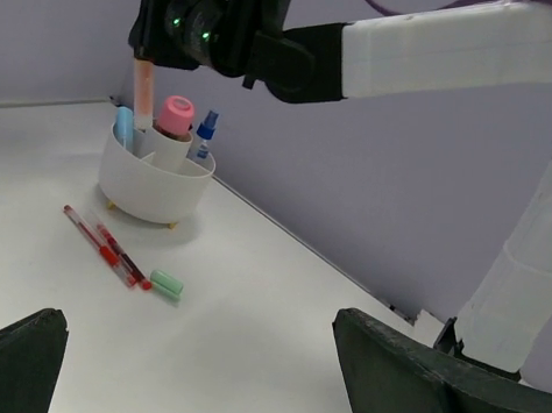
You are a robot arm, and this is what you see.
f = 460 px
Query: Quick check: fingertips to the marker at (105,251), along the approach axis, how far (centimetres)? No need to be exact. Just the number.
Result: 27
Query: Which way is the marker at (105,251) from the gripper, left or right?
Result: left
